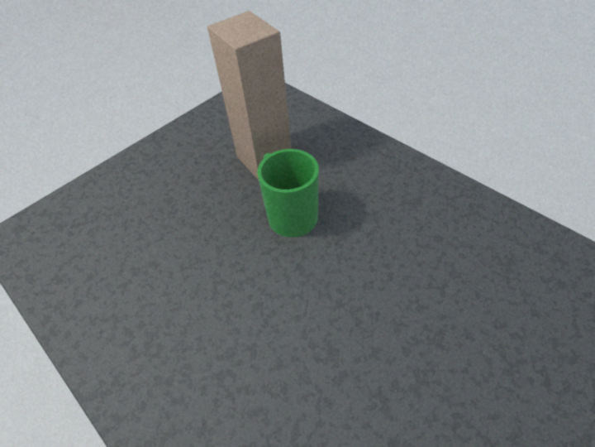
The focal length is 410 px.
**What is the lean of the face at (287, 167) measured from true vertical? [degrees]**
2

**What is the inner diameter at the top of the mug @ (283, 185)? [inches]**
2.7

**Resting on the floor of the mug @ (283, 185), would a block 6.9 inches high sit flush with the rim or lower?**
No

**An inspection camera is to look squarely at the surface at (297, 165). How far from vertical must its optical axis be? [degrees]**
88

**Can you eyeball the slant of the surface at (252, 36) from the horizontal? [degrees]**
1

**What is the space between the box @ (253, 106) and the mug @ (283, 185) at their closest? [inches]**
0.9

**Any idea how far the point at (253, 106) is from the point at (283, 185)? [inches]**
4.4

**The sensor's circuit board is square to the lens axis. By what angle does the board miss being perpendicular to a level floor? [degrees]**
52

